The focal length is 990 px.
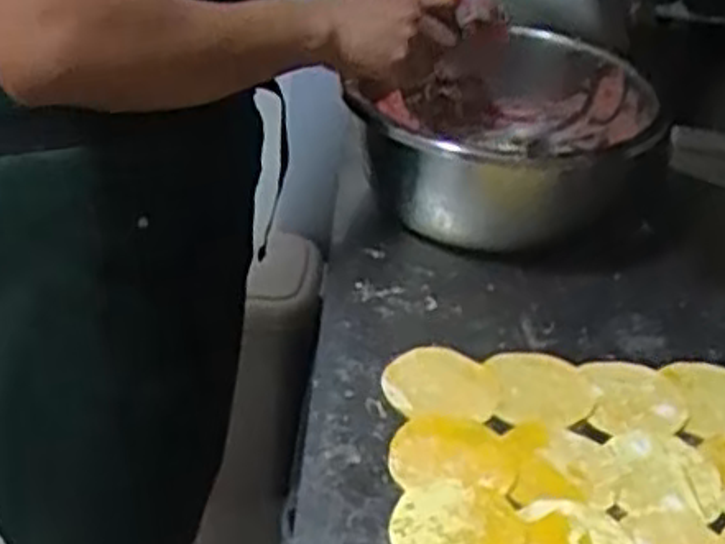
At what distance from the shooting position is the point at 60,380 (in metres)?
0.87

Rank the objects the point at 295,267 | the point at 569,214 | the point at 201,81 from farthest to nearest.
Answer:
the point at 295,267 → the point at 569,214 → the point at 201,81

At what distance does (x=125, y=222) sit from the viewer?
78.4 cm

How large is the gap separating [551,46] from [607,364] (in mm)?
321

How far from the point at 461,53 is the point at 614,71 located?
0.469 feet

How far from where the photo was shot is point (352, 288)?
31.78 inches

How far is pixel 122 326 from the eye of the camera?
85.8cm

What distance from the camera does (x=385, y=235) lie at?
88.1 centimetres

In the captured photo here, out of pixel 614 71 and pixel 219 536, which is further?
pixel 219 536

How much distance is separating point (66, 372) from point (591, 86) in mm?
549

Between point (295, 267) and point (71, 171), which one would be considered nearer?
point (71, 171)

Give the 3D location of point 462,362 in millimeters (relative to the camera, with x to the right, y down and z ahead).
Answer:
(75, 68, 743)

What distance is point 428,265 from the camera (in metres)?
0.84

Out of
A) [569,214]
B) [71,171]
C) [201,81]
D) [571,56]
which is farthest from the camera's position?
[571,56]

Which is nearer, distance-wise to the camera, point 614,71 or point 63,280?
point 63,280

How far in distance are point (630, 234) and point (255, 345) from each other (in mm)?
614

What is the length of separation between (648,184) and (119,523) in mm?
613

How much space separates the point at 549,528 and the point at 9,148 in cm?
47.1

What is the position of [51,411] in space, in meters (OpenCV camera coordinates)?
(-0.277, 0.125, 0.883)

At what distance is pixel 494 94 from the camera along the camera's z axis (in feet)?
3.26

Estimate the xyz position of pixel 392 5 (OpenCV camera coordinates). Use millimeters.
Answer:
(23, -203, 751)

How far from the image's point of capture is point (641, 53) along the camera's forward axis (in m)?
1.20

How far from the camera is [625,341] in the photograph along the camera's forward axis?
0.78m
